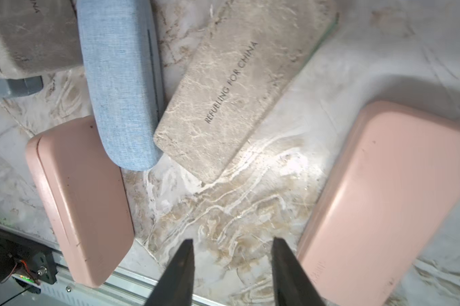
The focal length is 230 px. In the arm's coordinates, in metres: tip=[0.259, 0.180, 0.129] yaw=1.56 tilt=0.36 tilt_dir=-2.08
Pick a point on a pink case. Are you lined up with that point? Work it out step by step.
Pink case: at (409, 162)
Spot straight below the gripper: (277, 144)
Gap right in the picture ~ 0.088 m
Gap up in the picture ~ 0.011 m (measured in the arm's xy plane; from this camera angle, the point appears below the landing spot)
Picture right, in the arm's axes = (cos(yaw), sin(yaw)) = (cos(1.56), sin(1.56)) = (0.011, 1.000)
Picture up, in the arm's axes = (-sin(yaw), cos(yaw)) = (-1.000, 0.011)
Move = gap right * picture right + gap up * picture up = 0.088 * (0.011, 1.000) + 0.011 * (-1.000, 0.011) = (-0.010, 0.088) m
New position = tip + move = (0.259, 0.180) + (-0.010, 0.088) = (0.249, 0.268) m
Length of the move = sqrt((-0.010)**2 + 0.088**2) = 0.089 m
Lined up (within 0.02 m)? 0.089 >= 0.02, so no
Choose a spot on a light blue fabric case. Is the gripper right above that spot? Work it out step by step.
Light blue fabric case: at (113, 5)
Spot straight below the gripper: (277, 144)
Gap right in the picture ~ -0.120 m
Gap up in the picture ~ 0.104 m
Picture right, in the arm's axes = (cos(yaw), sin(yaw)) = (cos(1.56), sin(1.56)) = (0.011, 1.000)
Picture up, in the arm's axes = (-sin(yaw), cos(yaw)) = (-1.000, 0.011)
Move = gap right * picture right + gap up * picture up = -0.120 * (0.011, 1.000) + 0.104 * (-1.000, 0.011) = (-0.105, -0.119) m
New position = tip + move = (0.259, 0.180) + (-0.105, -0.119) = (0.154, 0.061) m
Length of the move = sqrt((-0.105)**2 + (-0.119)**2) = 0.159 m
Lined up (within 0.02 m)? 0.159 >= 0.02, so no
